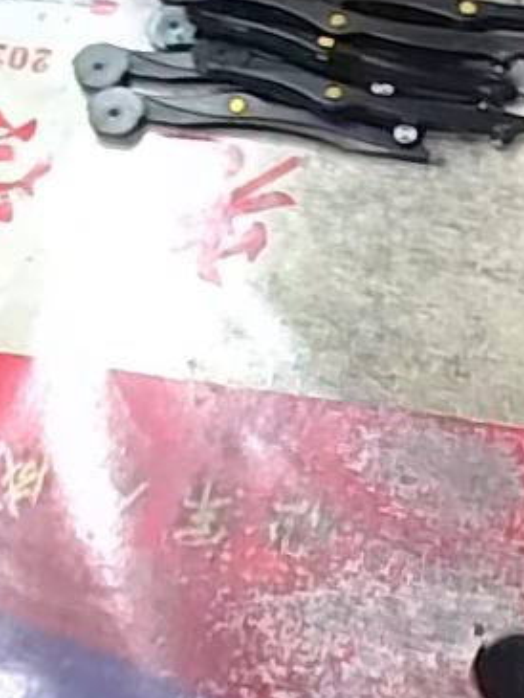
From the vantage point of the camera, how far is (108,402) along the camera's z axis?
0.330 m

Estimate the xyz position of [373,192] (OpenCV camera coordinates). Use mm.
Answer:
(36, -51, 343)

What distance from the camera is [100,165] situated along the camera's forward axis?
0.356 meters

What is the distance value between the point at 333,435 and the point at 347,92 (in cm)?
11.0

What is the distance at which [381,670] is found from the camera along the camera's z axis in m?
0.302

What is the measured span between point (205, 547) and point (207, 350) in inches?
2.28

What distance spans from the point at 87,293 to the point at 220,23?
0.329ft

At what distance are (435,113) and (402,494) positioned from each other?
0.122m

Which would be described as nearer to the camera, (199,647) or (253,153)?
(199,647)

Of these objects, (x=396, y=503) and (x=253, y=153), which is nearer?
(x=396, y=503)

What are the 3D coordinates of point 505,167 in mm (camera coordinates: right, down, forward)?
(79, -59, 340)

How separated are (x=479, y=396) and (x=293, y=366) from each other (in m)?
0.056

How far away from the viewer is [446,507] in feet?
1.022

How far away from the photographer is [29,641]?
1.019 feet

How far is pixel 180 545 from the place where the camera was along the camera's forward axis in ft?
1.034

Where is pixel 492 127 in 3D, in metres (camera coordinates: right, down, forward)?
(0.075, -0.072, 0.342)

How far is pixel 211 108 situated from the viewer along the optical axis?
13.78 inches

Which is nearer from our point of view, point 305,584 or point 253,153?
point 305,584

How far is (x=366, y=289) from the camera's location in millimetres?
334

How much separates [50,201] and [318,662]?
165 millimetres

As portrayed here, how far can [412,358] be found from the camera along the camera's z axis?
32.6cm
